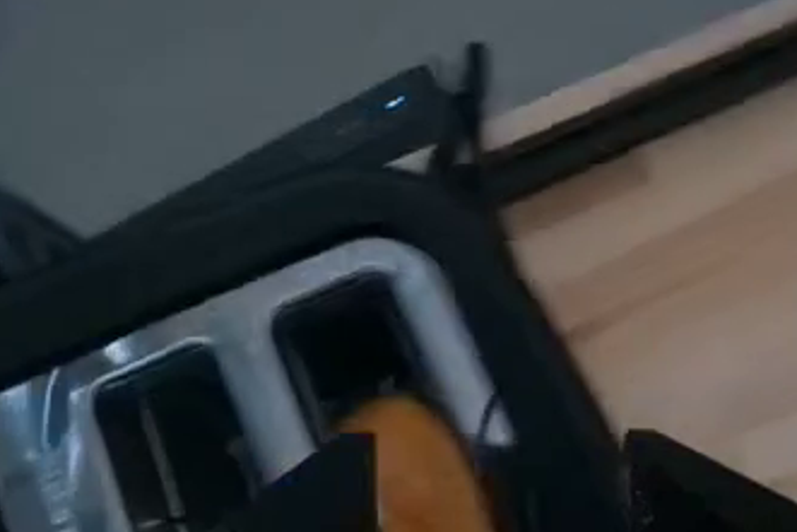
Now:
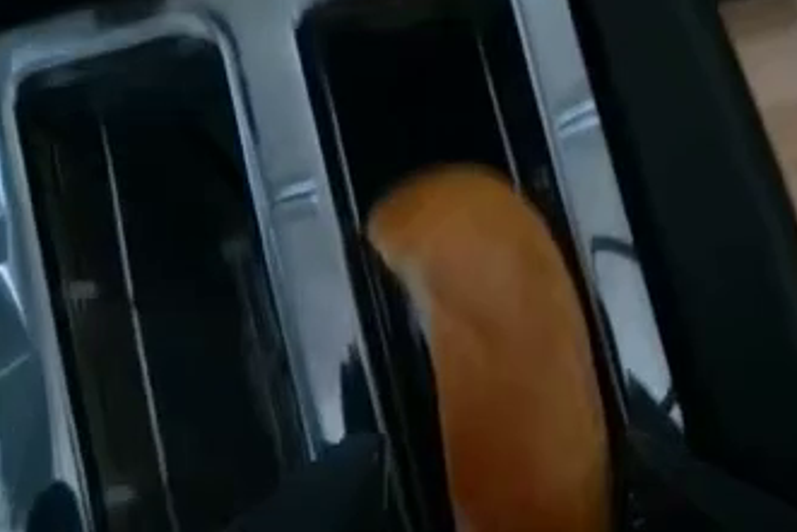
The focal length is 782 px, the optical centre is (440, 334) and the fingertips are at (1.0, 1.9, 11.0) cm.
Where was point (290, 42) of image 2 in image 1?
[262, 337]
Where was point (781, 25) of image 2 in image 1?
[637, 180]
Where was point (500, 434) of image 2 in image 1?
out of view
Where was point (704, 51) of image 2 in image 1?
[510, 301]
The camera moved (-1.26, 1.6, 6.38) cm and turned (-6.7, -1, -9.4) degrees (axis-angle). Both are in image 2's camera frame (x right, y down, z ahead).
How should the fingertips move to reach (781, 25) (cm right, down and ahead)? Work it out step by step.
Same point in image 1: (637, 180)
Lens distortion: small
With the camera's turn undone = (637, 180) rotated by (6.7, 1, 9.4) degrees = (688, 119)
Disparity in y = 119 − 25 = 94 px
Pixels from centre = 119 − 334 = -215 px
Depth = (focal length × move down − pixels from centre × move ahead) / disparity = (782 × 1.6 − (-215) × 6.38) / 94 = (1251.2 − (-1371.7)) / 94 = 2622.9 / 94 = 27.9 cm
Right of the camera ≈ 12.3 cm
Down from the camera ≈ -11.2 cm
Offset = (right, down, depth) − fingertips = (12.3, -11.2, 27.9) − (1.0, 1.9, 11.0) = (11.3, -13.1, 16.9) cm
Is that point where the fingertips would close? no
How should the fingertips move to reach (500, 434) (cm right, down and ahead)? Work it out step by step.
Same point in image 1: out of view, so can't triangulate
Depth ≈ 9.4 cm
Right of the camera = (x − centre x) × depth / focal length = (500 − 440) × 9.4 / 782 = 0.7 cm
Down from the camera = (y − centre y) × depth / focal length = (434 − 334) × 9.4 / 782 = 1.2 cm
Offset = (right, down, depth) − fingertips = (0.7, 1.2, 9.4) − (1.0, 1.9, 11.0) = (-0.3, -0.7, -1.6) cm
Is that point where the fingertips would close? maybe
